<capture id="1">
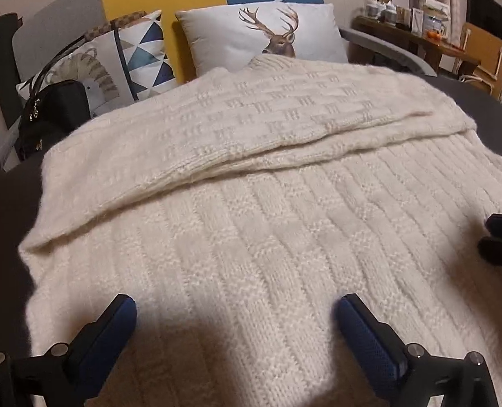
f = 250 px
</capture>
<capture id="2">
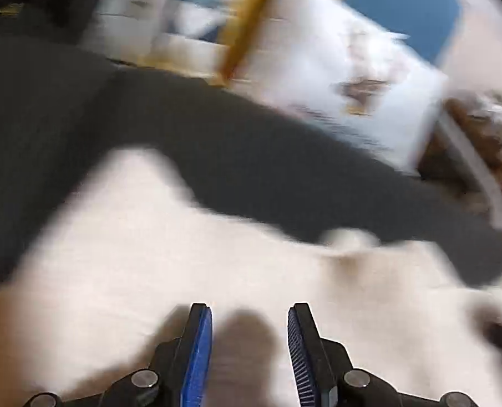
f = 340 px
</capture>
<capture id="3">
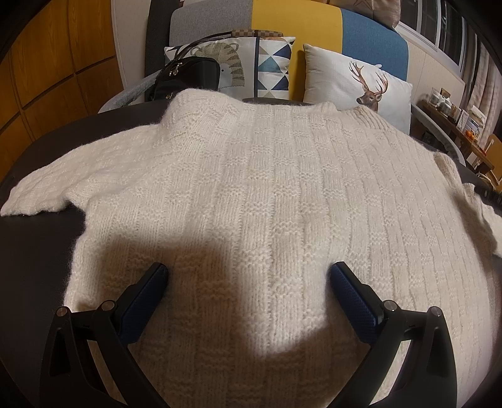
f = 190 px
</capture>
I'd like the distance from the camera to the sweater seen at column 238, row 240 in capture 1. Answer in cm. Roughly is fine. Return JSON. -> {"estimate_cm": 14}
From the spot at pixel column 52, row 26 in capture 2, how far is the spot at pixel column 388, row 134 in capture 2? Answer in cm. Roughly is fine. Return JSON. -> {"estimate_cm": 77}
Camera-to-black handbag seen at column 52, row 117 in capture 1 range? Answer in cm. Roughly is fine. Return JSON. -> {"estimate_cm": 46}
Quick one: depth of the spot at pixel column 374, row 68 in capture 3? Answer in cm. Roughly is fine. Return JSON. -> {"estimate_cm": 47}
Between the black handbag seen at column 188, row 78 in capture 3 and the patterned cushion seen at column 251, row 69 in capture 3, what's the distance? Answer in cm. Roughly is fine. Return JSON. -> {"estimate_cm": 21}
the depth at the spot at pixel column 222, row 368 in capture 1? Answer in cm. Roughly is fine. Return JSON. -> {"estimate_cm": 9}
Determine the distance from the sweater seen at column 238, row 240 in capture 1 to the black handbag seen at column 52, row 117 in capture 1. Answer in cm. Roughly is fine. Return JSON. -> {"estimate_cm": 64}
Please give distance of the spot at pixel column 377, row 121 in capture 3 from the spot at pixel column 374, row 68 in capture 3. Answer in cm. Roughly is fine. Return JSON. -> {"estimate_cm": 59}
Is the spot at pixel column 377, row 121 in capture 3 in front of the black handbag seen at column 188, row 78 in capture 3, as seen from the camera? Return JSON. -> {"estimate": true}
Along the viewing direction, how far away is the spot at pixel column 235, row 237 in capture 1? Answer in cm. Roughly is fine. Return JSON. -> {"estimate_cm": 14}
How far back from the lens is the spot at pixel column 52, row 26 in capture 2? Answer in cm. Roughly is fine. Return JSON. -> {"estimate_cm": 43}
